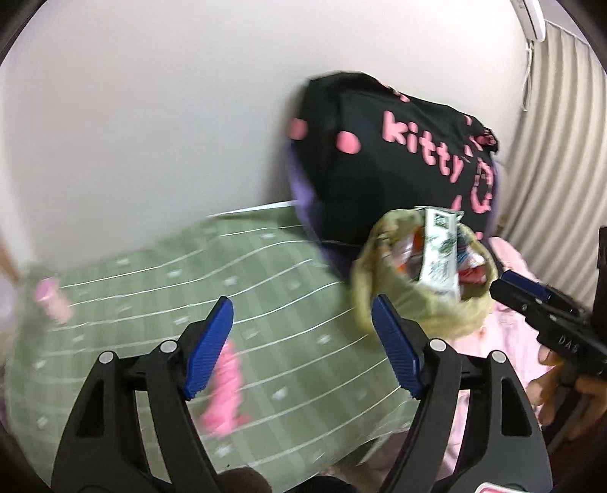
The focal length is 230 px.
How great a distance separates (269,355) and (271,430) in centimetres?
10.6

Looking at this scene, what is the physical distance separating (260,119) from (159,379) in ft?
1.25

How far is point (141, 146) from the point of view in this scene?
0.883 ft

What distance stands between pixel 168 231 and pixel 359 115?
1.284ft

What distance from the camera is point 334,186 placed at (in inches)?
14.39

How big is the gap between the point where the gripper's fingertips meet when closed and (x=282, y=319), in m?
0.22

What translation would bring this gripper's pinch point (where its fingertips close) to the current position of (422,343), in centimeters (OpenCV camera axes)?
(4.8, 0.4, -5.5)

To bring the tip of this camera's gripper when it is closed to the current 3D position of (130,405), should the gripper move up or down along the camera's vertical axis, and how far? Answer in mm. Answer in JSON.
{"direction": "down", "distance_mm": 25}

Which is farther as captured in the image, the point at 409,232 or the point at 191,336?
the point at 409,232

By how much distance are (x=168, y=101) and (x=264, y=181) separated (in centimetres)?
22.7

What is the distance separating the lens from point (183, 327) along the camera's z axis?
294mm

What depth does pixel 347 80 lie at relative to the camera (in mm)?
313

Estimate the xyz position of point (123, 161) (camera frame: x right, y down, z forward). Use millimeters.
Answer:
(-268, -125, 264)

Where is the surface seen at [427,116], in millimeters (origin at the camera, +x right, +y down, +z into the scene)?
(299, -298, 430)

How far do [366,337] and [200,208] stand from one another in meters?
0.35

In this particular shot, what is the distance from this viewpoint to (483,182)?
649mm

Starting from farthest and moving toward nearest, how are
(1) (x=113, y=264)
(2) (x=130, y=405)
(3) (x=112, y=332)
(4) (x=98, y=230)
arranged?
(1) (x=113, y=264) → (4) (x=98, y=230) → (3) (x=112, y=332) → (2) (x=130, y=405)

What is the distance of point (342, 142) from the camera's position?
0.34m

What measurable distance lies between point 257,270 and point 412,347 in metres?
0.31

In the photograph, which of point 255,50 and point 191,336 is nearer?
point 191,336

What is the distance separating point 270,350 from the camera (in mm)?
296

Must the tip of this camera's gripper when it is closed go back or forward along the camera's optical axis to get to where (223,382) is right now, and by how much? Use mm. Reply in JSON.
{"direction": "forward", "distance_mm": 96}

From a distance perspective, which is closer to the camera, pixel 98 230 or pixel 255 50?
pixel 255 50

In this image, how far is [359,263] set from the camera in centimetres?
35.2

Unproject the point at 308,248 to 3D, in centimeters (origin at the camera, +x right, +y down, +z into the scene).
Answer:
(1.4, 0.8, 39.8)

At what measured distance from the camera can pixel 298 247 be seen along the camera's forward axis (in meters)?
0.39

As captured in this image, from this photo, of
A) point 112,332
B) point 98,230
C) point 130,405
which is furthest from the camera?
point 98,230
